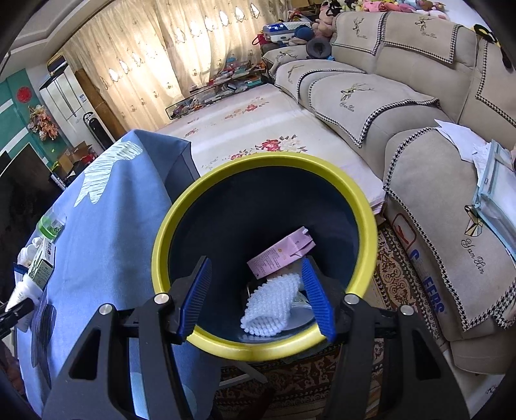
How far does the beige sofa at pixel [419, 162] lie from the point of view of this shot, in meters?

0.431

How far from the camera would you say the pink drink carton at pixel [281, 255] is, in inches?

11.9

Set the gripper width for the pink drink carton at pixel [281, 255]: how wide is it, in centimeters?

3.8

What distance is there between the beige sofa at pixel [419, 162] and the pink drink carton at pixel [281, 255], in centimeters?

51.7

